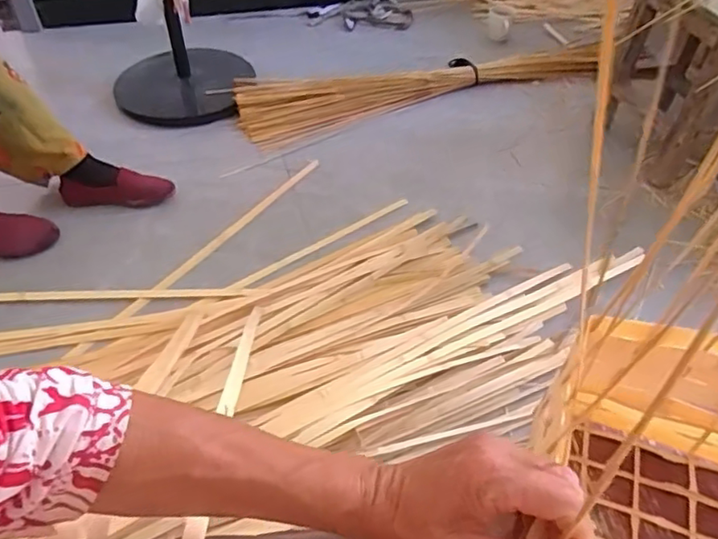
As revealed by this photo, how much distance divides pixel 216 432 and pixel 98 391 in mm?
73

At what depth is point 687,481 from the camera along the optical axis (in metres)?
0.487

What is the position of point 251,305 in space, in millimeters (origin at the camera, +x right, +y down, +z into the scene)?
(-189, 63, 1027)

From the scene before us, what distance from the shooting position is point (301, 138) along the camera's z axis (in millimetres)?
1468

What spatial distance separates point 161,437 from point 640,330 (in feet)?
1.148

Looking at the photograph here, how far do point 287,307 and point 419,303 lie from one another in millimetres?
241

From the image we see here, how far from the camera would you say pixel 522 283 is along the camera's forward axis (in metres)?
1.130

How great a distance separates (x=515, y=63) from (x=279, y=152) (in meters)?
0.779

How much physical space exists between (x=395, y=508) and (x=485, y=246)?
3.045 feet

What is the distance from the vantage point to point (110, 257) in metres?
1.148

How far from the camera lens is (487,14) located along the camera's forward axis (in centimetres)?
192.9

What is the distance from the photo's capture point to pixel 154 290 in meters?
1.083

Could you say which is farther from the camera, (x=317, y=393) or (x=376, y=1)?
(x=376, y=1)

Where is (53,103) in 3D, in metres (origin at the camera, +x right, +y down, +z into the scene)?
(-0.744, -0.405, 1.416)

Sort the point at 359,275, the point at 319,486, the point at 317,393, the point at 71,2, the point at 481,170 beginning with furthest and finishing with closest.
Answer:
1. the point at 71,2
2. the point at 481,170
3. the point at 359,275
4. the point at 317,393
5. the point at 319,486

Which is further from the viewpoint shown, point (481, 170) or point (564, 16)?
point (564, 16)

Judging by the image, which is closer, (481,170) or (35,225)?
(35,225)

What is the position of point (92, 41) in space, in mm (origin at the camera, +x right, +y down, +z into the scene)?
(-880, -754, 1924)

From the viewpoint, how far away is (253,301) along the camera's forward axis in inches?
41.13

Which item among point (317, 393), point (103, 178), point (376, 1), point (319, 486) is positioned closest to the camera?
point (319, 486)

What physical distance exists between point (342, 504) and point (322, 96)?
1339 millimetres

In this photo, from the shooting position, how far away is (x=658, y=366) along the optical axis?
45.8 centimetres

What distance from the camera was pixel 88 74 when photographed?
1977mm
